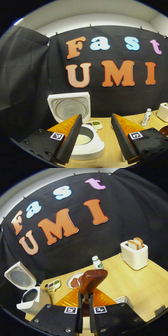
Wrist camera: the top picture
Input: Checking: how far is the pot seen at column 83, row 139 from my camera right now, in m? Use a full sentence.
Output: The estimated depth of the pot seen at column 83, row 139 from the camera is 0.384 meters.
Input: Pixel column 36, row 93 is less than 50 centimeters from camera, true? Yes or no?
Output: No
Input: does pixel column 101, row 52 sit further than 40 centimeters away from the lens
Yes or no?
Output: Yes
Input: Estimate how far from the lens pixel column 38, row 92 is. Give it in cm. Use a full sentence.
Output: The camera sees pixel column 38, row 92 at a depth of 78.8 centimeters.
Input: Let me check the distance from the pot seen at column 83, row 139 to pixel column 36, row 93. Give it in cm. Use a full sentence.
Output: The actual distance between the pot seen at column 83, row 139 and pixel column 36, row 93 is close to 72.3 centimeters.
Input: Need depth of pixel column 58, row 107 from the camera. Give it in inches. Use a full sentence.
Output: The z-distance from the camera to pixel column 58, row 107 is 15.9 inches.
